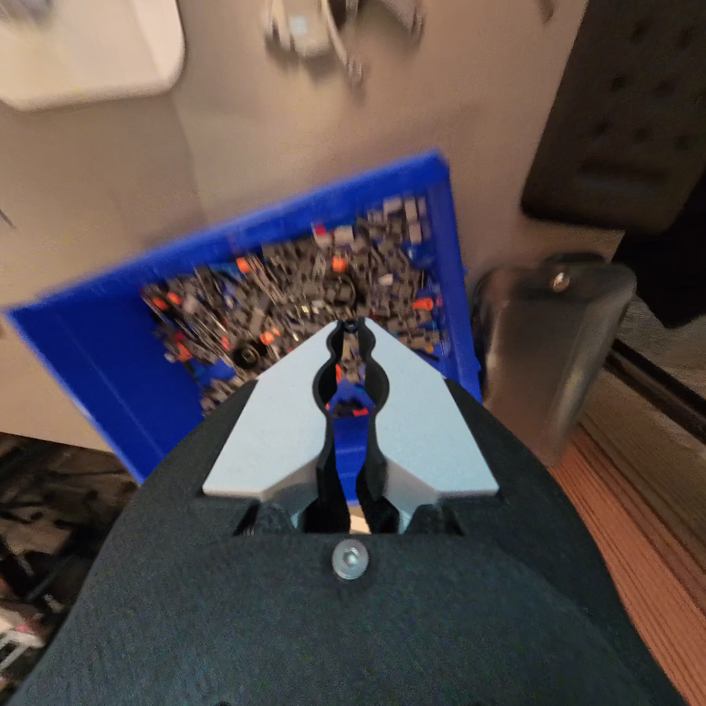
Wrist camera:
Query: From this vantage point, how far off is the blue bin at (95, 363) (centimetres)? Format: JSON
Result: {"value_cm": 23.5}
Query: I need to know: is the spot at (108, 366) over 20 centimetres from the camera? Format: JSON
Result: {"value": true}
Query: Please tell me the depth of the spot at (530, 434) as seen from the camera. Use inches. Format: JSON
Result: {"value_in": 11.5}
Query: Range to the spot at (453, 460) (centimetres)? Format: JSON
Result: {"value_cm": 6.9}
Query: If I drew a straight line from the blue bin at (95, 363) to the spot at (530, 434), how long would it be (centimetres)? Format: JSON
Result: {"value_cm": 39.0}
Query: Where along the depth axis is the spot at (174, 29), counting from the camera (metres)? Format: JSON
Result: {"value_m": 0.194}
